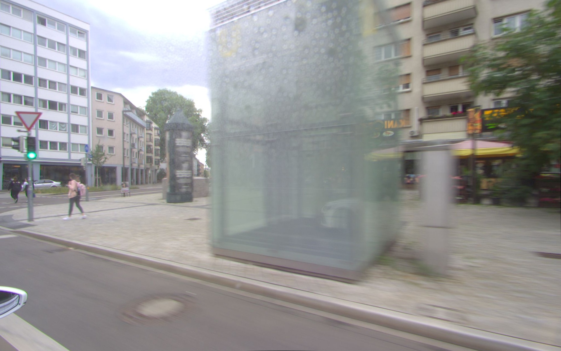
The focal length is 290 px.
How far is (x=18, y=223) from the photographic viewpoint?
9.98 m

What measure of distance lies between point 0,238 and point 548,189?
61.6 feet

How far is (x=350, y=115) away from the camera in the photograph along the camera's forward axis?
3.86 meters

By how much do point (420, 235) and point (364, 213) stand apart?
4.38 m

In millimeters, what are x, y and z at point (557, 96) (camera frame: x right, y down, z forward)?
(9976, -2906, 10324)

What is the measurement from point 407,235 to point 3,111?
50101 mm

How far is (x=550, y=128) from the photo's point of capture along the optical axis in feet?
30.5

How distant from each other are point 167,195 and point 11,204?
10.4 meters

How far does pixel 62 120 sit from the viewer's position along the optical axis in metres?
42.6

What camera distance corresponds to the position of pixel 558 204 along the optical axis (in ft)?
37.7

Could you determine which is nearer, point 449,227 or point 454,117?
point 449,227

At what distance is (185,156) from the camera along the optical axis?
1666 centimetres

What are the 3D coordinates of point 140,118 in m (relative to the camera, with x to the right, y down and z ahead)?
(-29.89, -12.78, 61.32)

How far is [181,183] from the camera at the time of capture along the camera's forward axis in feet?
54.1

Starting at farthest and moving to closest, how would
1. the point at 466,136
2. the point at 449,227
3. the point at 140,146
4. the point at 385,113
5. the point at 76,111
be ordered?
the point at 140,146, the point at 76,111, the point at 466,136, the point at 385,113, the point at 449,227

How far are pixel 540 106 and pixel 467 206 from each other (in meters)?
4.96

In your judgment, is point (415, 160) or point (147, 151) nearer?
point (415, 160)

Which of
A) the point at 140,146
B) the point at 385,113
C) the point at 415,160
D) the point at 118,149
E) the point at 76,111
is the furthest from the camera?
the point at 140,146

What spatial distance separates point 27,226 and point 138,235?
4.95 meters

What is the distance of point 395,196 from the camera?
48.4 feet

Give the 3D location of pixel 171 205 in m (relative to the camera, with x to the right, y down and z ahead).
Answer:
(-5.82, 1.25, 15.29)

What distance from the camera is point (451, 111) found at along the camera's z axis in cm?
2241

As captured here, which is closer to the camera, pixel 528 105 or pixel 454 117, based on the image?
pixel 528 105
